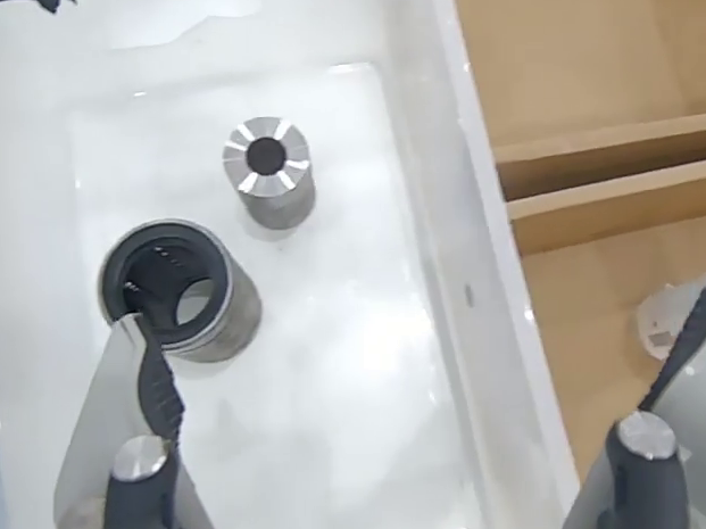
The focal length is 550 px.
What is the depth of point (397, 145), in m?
0.301
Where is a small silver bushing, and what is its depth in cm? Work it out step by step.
Pixel: (265, 156)
Endpoints: (229, 179), (309, 167)
Apparent span = sqrt((309 - 229)**2 + (179 - 167)**2) = 81 px
Real span ~ 3.5 cm
Depth = focal length * real span / apparent span = 550 * 3.5 / 81 = 23.8 cm
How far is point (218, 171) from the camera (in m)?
0.288
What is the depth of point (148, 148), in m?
0.285
